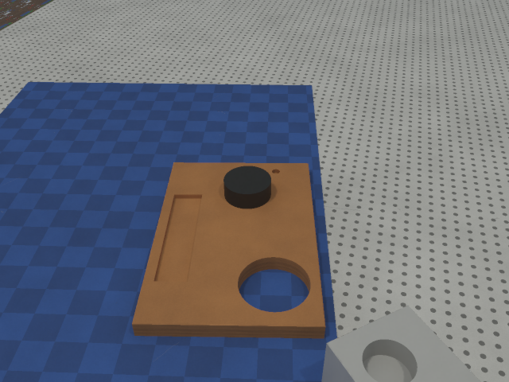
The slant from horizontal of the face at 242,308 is 0 deg.
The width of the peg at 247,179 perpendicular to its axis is 3.4 centimeters.
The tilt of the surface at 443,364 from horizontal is 0 deg.
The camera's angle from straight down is 52 deg.
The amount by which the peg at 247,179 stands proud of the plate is 1.3 centimeters.
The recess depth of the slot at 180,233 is 0.4 centimeters.
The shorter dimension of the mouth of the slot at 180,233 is 2.0 centimeters.
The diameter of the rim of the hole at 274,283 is 4.3 centimeters.
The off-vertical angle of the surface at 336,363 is 1 deg.
